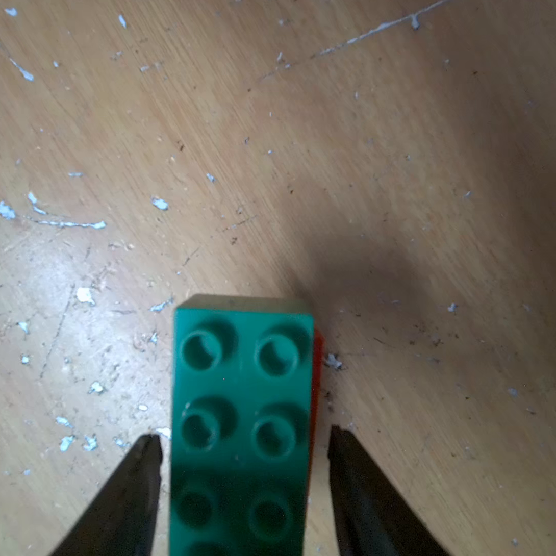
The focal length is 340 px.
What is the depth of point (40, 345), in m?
0.16
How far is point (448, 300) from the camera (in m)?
0.15
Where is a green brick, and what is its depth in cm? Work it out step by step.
Pixel: (242, 351)
Endpoints: (173, 429), (308, 432)
Apparent size = √((308 - 173)² + (432 - 429)²) = 135 px
True size ≈ 3.0 cm
Depth = focal length × true size / apparent size = 340 × 3.0 / 135 = 7.6 cm
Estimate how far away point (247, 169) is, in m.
0.15
